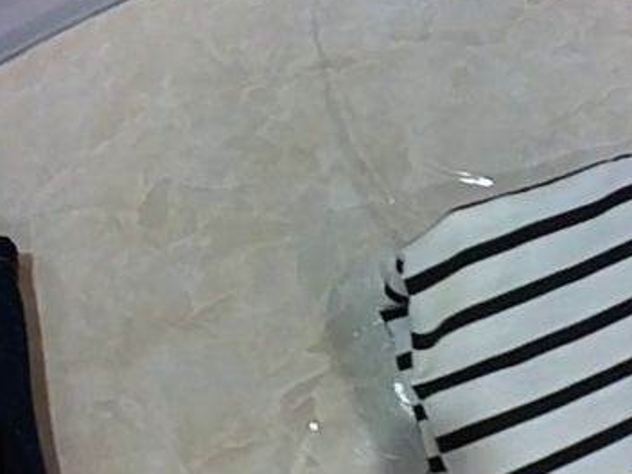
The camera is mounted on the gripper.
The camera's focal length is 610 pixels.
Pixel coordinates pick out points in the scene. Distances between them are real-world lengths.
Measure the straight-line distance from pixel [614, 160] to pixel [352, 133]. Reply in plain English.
~0.106 m
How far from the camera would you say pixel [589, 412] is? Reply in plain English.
Pixel [589, 412] sits about 0.181 m away.
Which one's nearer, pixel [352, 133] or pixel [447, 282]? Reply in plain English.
pixel [447, 282]
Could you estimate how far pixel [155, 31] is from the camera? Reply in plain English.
Somewhere near 0.288 m.
